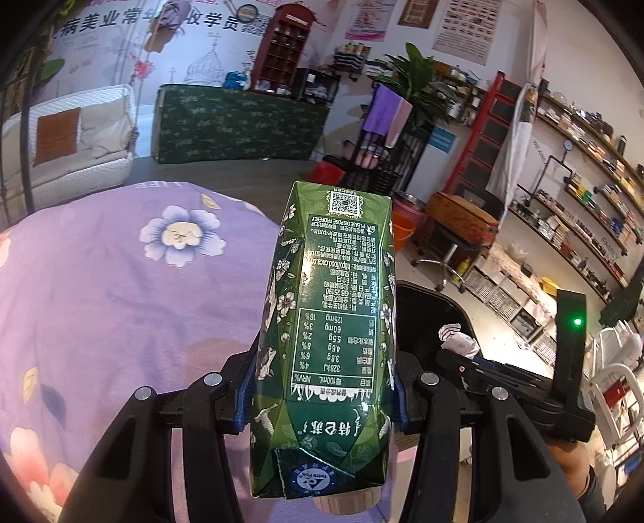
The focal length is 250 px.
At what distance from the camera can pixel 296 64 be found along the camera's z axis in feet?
7.141

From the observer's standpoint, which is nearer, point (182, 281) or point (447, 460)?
point (447, 460)

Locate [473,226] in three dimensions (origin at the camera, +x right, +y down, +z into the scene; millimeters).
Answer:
(994, -292, 1407)

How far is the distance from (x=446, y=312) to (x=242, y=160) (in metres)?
2.427

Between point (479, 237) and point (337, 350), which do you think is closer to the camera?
point (337, 350)

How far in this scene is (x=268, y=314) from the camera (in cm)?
8.6

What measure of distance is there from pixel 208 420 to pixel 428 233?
232.4 cm

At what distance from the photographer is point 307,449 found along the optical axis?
0.215 feet

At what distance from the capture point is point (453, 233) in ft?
5.036

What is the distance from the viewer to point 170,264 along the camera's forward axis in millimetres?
297

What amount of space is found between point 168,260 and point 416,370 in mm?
336

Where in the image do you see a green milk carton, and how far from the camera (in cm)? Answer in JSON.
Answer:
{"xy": [328, 322], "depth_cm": 8.3}

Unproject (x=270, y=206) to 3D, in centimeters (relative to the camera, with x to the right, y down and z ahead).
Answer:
(-36.1, -43.9, 162.0)

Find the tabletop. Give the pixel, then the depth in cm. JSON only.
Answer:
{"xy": [120, 290], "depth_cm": 23.5}

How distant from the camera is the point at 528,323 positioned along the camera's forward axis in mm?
1507

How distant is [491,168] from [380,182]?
1014mm

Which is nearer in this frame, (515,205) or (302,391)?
(302,391)

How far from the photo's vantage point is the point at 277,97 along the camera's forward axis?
2.092 meters

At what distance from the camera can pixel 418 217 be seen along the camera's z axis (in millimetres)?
2004
